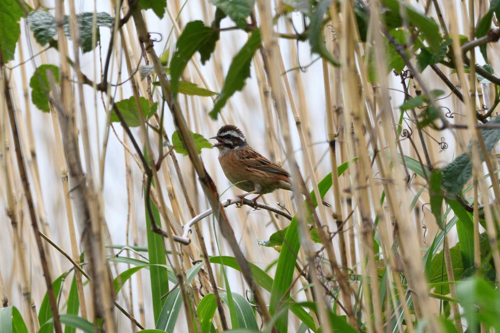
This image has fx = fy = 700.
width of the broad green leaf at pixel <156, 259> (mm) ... 20
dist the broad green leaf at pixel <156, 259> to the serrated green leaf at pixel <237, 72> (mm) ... 355
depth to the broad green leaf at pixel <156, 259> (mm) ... 953
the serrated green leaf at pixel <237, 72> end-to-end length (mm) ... 99
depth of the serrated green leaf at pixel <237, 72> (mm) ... 699
